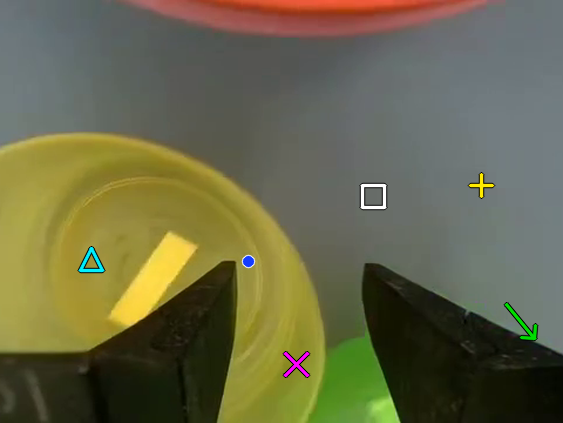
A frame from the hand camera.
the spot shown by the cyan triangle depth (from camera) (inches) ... 5.5
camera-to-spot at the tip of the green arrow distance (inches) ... 6.4
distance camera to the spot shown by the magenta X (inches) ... 5.8
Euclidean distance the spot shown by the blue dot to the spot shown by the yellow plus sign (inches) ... 3.6
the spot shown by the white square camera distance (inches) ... 5.7
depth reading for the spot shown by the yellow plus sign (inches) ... 5.7
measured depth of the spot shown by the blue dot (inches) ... 5.7
